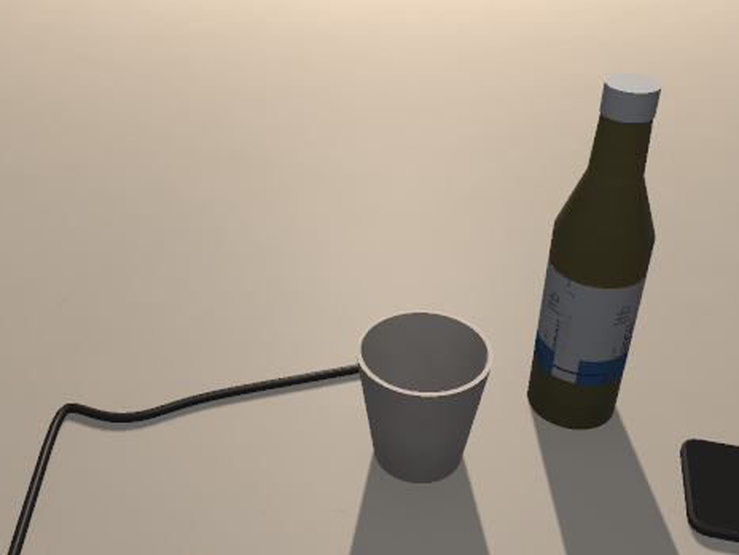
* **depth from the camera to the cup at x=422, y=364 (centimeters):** 54.0
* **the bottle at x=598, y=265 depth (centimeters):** 48.6
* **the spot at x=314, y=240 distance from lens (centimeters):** 75.9
